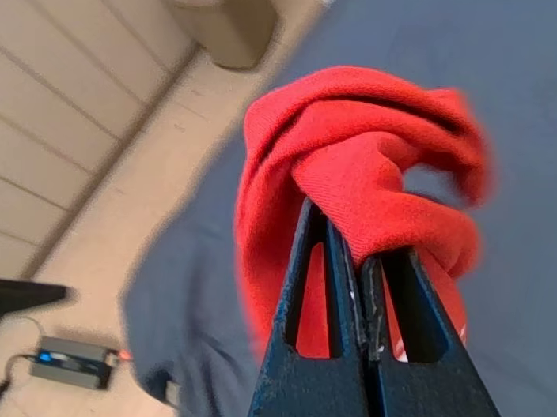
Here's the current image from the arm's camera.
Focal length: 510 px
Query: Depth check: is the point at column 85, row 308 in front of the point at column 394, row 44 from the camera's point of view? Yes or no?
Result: No
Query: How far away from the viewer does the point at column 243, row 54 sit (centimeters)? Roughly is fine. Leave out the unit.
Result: 143
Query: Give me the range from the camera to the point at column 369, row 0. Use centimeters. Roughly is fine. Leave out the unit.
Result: 74
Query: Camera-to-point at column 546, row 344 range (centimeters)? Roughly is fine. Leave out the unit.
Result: 51
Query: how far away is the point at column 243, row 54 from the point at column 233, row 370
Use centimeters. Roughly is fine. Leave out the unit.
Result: 103
